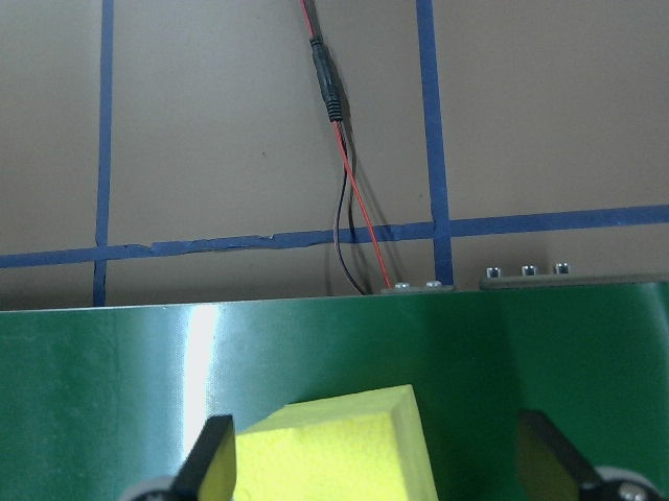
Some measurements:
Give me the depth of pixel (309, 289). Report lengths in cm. about 30.1 centimeters
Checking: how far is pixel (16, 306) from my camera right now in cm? about 35.7 centimeters
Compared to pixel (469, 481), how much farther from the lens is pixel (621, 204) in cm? about 5.9 centimeters
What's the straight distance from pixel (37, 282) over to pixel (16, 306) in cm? about 2.5 centimeters
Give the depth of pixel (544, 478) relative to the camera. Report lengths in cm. about 12.7 centimeters
